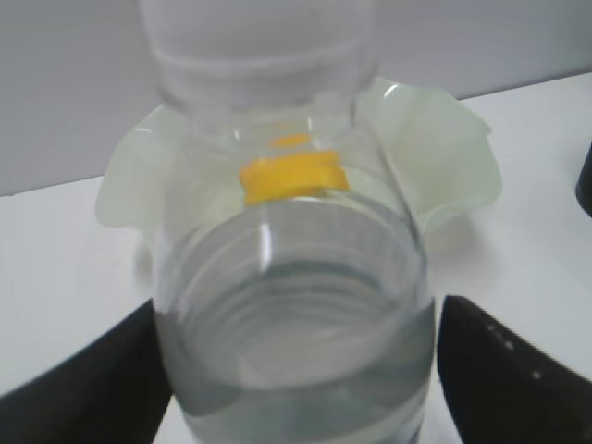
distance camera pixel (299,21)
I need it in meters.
The camera is 0.330 meters from pixel (299,21).
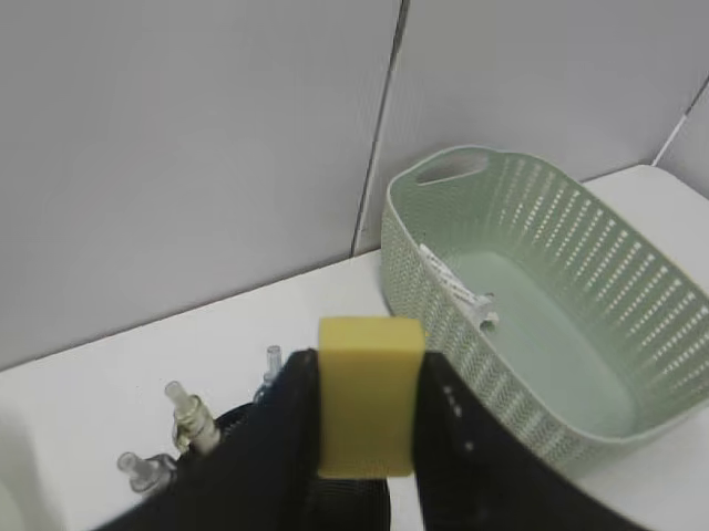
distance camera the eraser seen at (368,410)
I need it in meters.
The camera is 0.109 meters from the eraser seen at (368,410).
